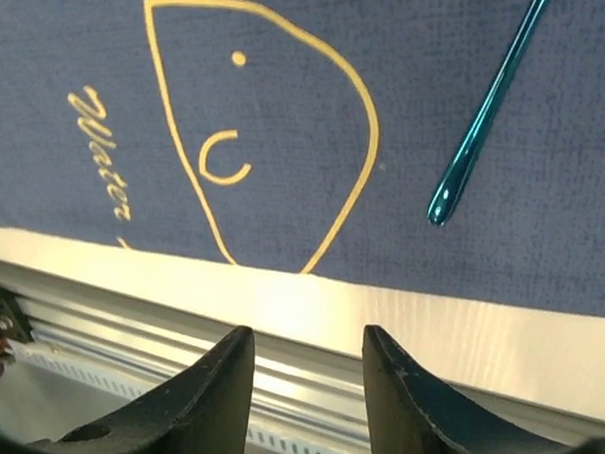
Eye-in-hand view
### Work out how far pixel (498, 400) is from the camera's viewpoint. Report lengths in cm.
28.8

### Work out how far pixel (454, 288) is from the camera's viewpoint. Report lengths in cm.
25.1

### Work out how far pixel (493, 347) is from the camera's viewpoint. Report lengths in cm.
26.6

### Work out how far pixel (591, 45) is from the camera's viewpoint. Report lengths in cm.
16.9

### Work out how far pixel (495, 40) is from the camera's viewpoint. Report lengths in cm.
18.1

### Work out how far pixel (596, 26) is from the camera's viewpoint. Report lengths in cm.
16.5

